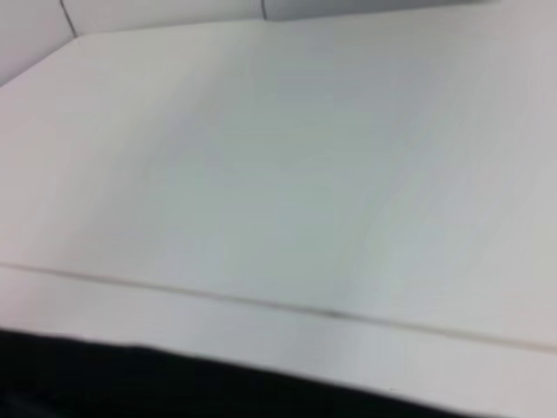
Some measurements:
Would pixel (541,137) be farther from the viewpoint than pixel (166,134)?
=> No.
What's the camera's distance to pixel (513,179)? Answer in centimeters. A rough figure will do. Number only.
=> 43
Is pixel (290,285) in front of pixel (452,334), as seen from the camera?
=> No.
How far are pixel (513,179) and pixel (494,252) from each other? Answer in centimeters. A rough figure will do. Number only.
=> 9
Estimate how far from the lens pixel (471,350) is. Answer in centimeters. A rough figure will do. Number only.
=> 31
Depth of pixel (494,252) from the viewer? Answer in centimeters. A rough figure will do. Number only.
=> 37
